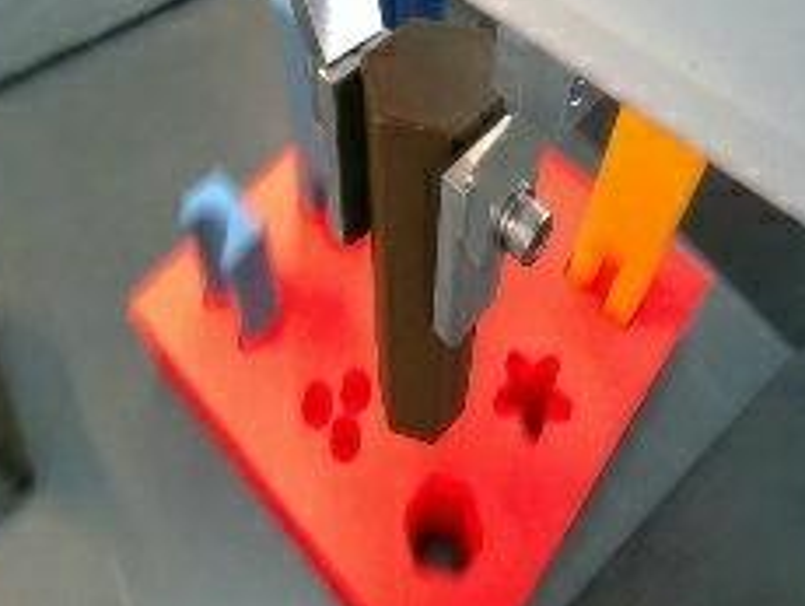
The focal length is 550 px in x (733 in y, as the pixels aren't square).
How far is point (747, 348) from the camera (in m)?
0.341
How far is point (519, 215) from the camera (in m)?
0.111
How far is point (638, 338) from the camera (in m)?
0.286
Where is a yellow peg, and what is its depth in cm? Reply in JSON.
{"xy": [649, 180], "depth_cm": 24.1}
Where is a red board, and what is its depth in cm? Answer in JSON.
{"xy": [554, 383], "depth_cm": 28.0}
